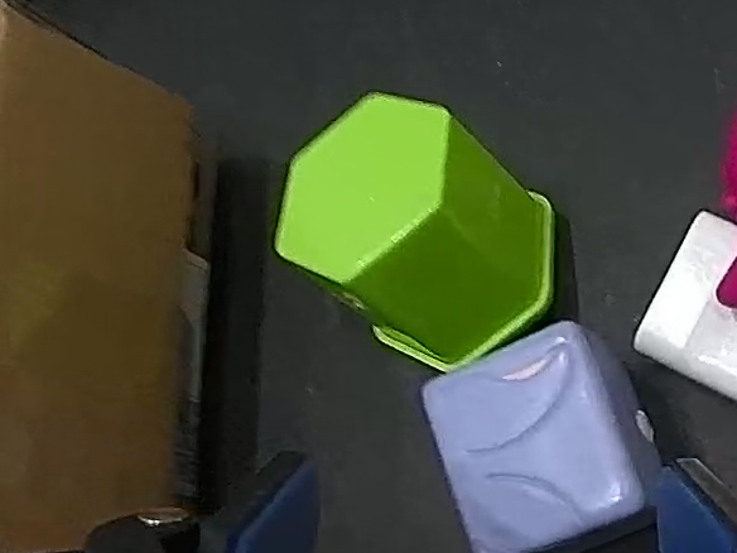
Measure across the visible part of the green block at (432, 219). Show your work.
Real size ≈ 4.7 cm
Opposite edges: (355, 306), (490, 155)
Size in pixels = √((490 - 355)² + (306 - 155)²) = 203 px
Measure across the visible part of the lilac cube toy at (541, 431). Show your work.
Real size ≈ 4.5 cm
Opposite edges: (511, 344), (580, 543)
Size in pixels = √((580 - 511)² + (543 - 344)²) = 211 px
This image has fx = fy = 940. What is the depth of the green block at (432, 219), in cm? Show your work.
Depth = focal length · real size / size in pixels = 940 · 4.7 / 203 = 21.8 cm
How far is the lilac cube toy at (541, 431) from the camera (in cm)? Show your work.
Depth = focal length · real size / size in pixels = 940 · 4.5 / 211 = 20.0 cm
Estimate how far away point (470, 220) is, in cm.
21.2
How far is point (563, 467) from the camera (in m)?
0.189
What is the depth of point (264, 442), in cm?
27.2
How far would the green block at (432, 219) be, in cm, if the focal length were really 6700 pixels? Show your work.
Depth = focal length · real size / size in pixels = 6700 · 4.7 / 203 = 155.1 cm
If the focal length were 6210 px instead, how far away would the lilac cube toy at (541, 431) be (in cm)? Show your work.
Depth = focal length · real size / size in pixels = 6210 · 4.5 / 211 = 132.4 cm
